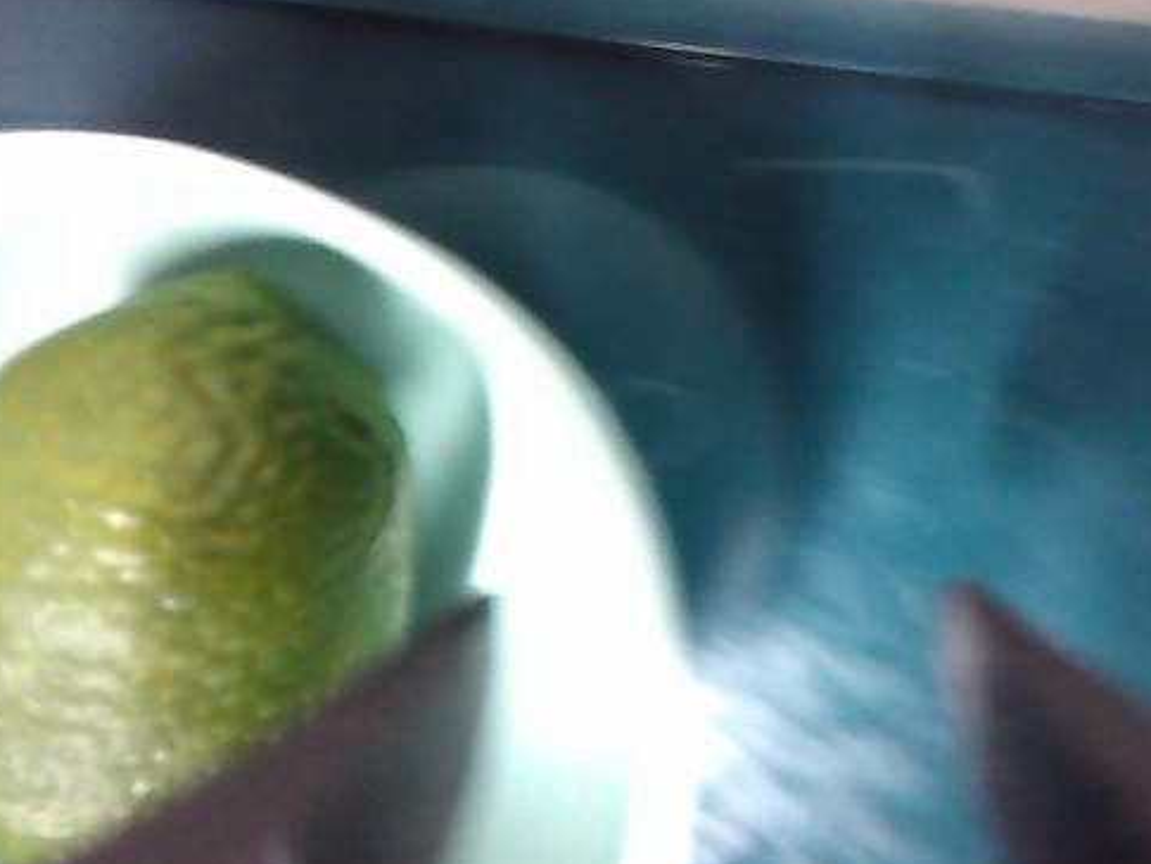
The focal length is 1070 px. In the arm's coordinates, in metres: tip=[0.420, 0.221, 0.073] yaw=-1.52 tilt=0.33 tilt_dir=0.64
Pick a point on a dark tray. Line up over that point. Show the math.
Dark tray: at (933, 293)
Where the gripper would land: (770, 546)
Gap right in the image ≈ 0.022 m
Gap up in the image ≈ 0.037 m
Image right, in the arm's axes = (cos(yaw), sin(yaw)) = (cos(-1.52), sin(-1.52)) = (0.051, -0.999)
Image up, in the arm's axes = (-sin(yaw), cos(yaw)) = (0.999, 0.051)
Move = gap right × image right + gap up × image up = 0.022 × (0.051, -0.999) + 0.037 × (0.999, 0.051) = (0.038, -0.020) m
Goal = tip + move = (0.420, 0.221) + (0.038, -0.020) = (0.458, 0.201) m
Length of the move = √(0.038² + (-0.020)²) = 0.043 m
Lined up to begin with (within 0.02 m)? 0.043 ≥ 0.02, so no
